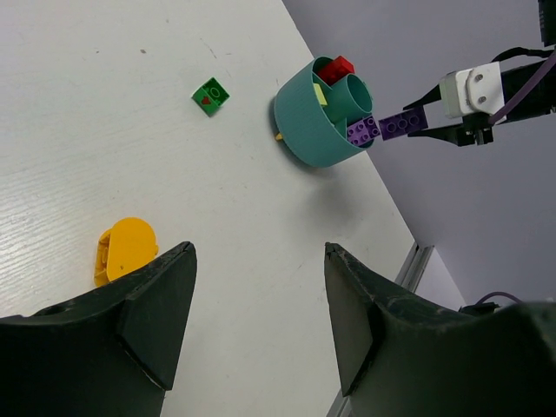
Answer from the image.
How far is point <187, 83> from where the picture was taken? about 0.423 m
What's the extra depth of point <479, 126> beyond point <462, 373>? about 0.313 m
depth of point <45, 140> about 0.289 m
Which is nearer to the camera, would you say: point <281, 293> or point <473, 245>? point <281, 293>
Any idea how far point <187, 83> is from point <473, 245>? about 0.664 m
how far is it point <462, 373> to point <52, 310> about 0.081 m
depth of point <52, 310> about 0.076 m
